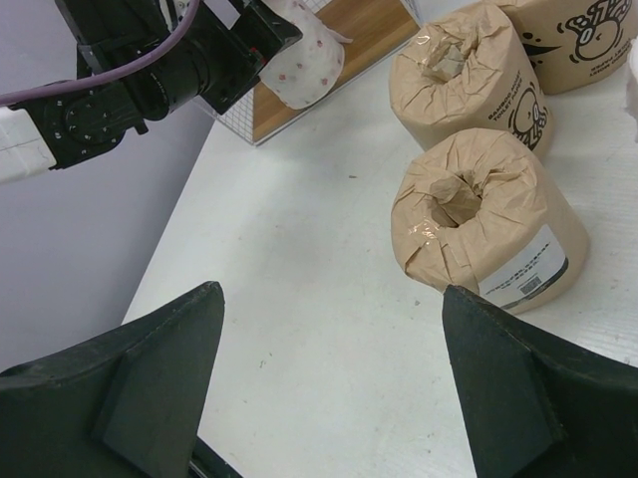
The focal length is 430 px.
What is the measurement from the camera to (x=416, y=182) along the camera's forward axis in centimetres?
29.7

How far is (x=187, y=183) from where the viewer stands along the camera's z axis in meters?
0.78

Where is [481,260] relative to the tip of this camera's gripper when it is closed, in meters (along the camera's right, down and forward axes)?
(0.090, -0.006, 0.097)

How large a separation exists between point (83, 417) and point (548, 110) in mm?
393

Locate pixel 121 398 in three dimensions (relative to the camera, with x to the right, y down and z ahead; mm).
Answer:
(-37, 30, 82)

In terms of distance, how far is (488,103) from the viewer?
0.29 metres

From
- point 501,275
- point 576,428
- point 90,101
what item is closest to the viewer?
point 576,428

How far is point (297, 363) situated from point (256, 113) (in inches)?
16.18

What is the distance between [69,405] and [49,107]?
1.136 feet

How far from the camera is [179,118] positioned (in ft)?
2.67

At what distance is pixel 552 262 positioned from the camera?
0.885ft

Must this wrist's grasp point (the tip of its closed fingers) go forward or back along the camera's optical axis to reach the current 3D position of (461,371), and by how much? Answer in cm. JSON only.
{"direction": "back", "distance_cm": 2.3}

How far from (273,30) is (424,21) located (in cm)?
20.5

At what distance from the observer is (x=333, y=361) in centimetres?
42.7

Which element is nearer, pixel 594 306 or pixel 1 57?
pixel 594 306

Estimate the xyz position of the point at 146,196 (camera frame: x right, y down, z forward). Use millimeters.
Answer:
(-308, -76, 787)

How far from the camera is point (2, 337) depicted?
0.66m

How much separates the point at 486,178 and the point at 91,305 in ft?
2.30

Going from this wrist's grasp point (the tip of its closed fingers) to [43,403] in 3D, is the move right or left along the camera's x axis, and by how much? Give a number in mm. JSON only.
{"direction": "left", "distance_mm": 42}

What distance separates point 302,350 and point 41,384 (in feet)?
1.34

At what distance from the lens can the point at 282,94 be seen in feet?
1.82

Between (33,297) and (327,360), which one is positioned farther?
(33,297)

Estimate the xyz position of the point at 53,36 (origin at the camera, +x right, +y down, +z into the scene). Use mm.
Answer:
(-398, -304, 662)

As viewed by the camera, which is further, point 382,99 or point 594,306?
point 382,99

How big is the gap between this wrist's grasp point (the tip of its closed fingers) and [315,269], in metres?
0.34

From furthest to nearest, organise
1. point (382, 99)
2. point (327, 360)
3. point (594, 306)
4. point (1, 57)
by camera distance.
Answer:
point (1, 57)
point (382, 99)
point (327, 360)
point (594, 306)

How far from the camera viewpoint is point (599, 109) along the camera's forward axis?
0.35 meters
